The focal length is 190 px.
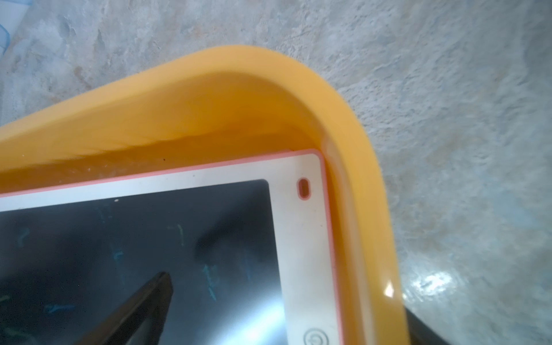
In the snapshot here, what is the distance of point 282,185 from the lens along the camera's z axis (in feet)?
0.28

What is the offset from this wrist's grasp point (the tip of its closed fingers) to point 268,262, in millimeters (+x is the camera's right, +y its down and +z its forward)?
(1, -11, -3)

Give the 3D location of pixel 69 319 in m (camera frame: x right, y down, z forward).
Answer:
(-0.137, 0.096, 0.135)

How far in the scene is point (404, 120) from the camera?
0.11m

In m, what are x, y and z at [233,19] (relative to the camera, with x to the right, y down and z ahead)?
(-0.023, -0.101, 0.137)

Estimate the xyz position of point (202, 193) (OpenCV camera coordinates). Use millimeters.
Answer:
(-32, 10, 100)

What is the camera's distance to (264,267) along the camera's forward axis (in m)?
0.09

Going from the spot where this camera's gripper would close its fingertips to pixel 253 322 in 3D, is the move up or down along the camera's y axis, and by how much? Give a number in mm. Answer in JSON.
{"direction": "down", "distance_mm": 21}

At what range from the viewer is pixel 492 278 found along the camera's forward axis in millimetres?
101

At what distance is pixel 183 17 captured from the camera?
14.8 centimetres

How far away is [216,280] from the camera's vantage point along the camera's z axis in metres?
0.10

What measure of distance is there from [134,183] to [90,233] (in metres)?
0.05

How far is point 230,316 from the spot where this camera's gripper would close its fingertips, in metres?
0.03

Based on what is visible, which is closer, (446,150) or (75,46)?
(446,150)

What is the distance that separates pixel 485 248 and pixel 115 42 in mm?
293

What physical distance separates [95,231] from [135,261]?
36 millimetres

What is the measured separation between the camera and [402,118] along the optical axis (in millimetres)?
109

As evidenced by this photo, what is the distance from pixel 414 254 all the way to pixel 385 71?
0.327 feet

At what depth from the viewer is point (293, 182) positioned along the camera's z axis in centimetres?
8.4

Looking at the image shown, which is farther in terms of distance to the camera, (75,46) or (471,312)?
(75,46)

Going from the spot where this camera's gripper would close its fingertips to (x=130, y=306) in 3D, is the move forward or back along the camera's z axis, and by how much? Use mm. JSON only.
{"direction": "back", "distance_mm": 25}

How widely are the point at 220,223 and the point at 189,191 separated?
23 millimetres

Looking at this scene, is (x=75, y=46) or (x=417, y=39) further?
(x=75, y=46)

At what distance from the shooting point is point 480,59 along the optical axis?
0.10 metres
